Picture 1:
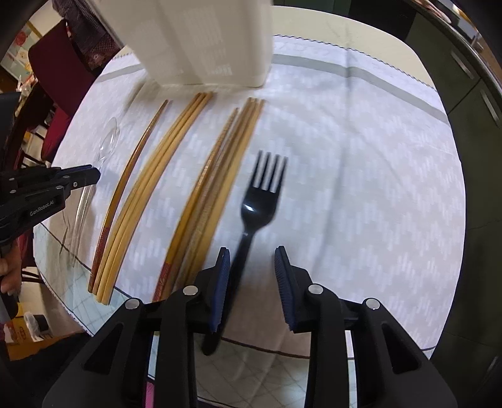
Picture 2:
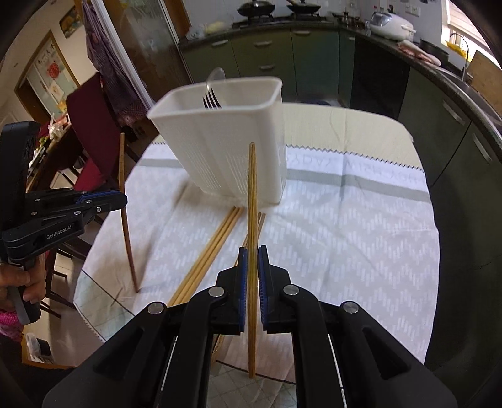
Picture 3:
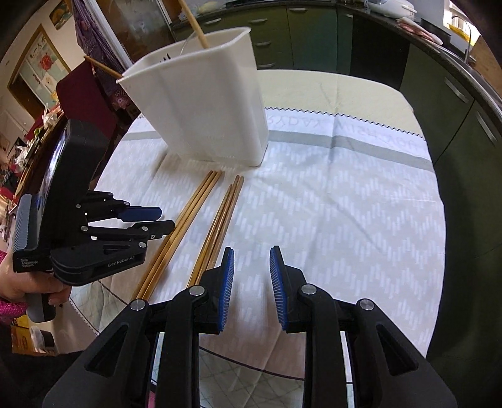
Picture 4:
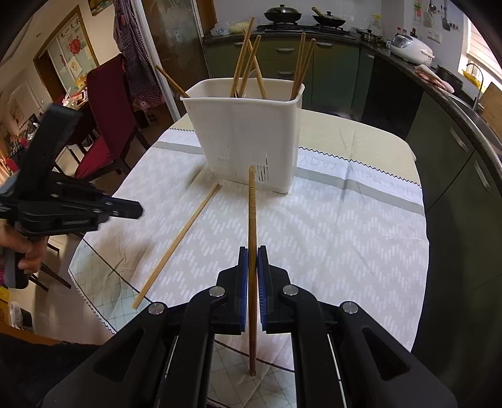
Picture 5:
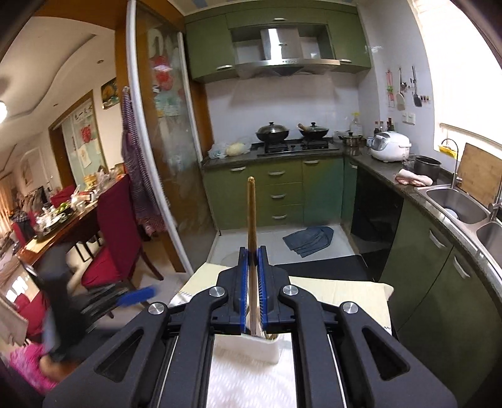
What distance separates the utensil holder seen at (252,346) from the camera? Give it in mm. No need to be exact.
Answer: Roughly 270 mm
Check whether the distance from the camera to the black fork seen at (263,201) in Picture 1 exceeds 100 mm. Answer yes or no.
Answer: Yes
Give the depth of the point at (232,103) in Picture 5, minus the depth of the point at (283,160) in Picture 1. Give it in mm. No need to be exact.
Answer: 1758 mm
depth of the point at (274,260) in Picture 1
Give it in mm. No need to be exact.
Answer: Roughly 134 mm
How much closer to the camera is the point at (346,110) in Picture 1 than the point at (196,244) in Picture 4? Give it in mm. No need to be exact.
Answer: 119 mm
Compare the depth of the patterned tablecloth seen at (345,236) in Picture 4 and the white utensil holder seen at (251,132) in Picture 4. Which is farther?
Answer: The patterned tablecloth
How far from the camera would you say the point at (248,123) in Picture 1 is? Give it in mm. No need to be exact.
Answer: Roughly 156 mm
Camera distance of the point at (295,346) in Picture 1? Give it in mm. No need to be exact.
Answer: Roughly 119 mm
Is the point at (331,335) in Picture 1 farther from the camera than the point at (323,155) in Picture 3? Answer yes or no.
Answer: No
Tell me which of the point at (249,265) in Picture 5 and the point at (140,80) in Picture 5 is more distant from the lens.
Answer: The point at (140,80) in Picture 5
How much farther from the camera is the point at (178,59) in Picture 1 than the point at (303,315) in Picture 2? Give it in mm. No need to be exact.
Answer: 71 mm
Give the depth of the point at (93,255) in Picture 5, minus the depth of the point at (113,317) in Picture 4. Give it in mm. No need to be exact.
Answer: 1461 mm
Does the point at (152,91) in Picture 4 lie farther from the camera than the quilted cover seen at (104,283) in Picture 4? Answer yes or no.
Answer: Yes
